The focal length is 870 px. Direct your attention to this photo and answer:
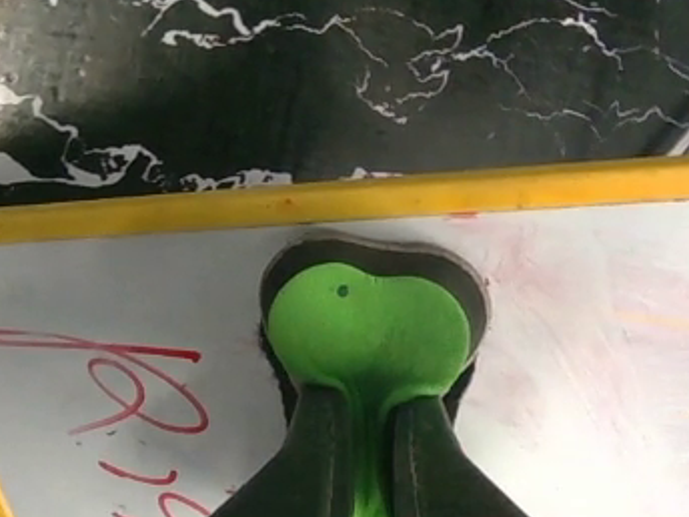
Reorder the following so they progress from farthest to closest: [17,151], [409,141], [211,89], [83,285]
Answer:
1. [409,141]
2. [211,89]
3. [17,151]
4. [83,285]

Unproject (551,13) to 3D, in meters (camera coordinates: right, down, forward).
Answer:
(0.064, -0.075, 0.264)

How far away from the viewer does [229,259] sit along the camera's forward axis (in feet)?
0.473

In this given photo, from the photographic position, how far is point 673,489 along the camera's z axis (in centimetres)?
15.0

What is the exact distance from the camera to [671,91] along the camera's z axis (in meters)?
0.307

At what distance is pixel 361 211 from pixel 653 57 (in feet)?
0.657

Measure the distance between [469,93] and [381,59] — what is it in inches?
1.35

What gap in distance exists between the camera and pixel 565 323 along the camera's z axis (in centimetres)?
14.0

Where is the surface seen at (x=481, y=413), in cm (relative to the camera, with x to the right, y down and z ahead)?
(2.4, 2.7, 14.9)

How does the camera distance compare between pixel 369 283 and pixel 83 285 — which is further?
pixel 83 285

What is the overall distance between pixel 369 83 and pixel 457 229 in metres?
0.107

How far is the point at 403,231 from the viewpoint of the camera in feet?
0.451

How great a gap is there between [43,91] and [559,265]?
0.382 feet

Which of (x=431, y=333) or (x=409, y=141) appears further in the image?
(x=409, y=141)

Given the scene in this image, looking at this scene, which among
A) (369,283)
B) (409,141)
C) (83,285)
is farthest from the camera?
(409,141)

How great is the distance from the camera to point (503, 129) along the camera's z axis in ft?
0.870

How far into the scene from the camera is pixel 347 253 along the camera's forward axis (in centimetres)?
13.0

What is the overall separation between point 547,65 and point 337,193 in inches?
6.11

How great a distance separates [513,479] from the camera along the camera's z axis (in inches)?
6.06

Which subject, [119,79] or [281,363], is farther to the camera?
[119,79]

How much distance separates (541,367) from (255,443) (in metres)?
0.056

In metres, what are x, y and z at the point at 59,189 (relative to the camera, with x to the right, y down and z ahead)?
(-0.063, -0.015, 0.195)

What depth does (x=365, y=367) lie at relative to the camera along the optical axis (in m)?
0.128
